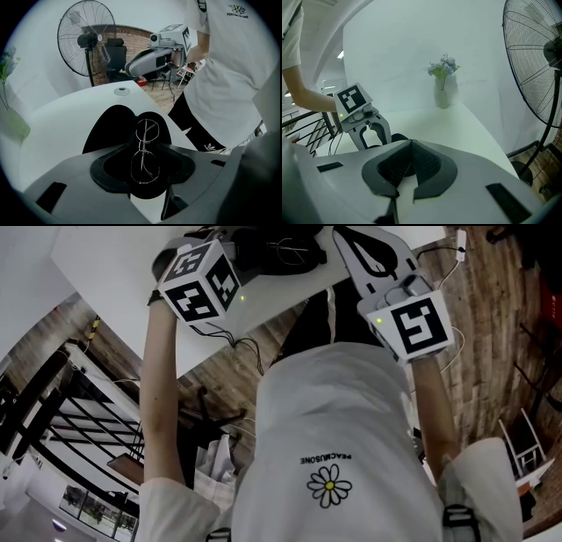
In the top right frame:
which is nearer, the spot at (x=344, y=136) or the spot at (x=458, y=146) That's the spot at (x=458, y=146).
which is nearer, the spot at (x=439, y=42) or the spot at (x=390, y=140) That's the spot at (x=390, y=140).
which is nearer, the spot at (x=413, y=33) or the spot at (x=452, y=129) That's the spot at (x=452, y=129).
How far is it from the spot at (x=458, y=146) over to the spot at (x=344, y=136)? Approximately 0.624 m.
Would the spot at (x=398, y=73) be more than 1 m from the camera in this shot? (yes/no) No.
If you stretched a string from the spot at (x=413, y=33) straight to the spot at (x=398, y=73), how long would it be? They're about 0.320 m apart.
